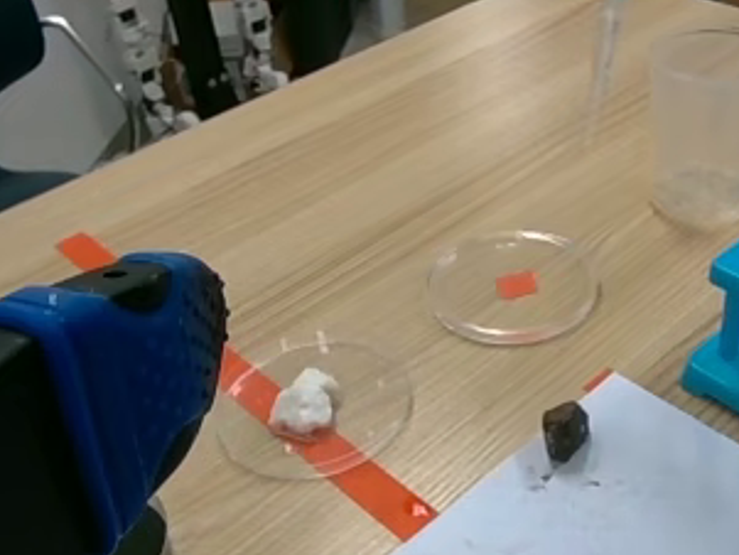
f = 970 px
- the surface at (561, 492) camera depth: 41 centimeters
- the surface at (580, 65) distance from lens: 74 centimeters
- real distance the surface at (487, 104) to the surface at (580, 65): 9 centimeters
- the surface at (357, 209) distance from viewpoint: 61 centimeters
- which farther the surface at (283, 77) vs the surface at (69, 104): the surface at (283, 77)
- the surface at (487, 104) camera range: 70 centimeters
- depth reading for the surface at (435, 345): 50 centimeters
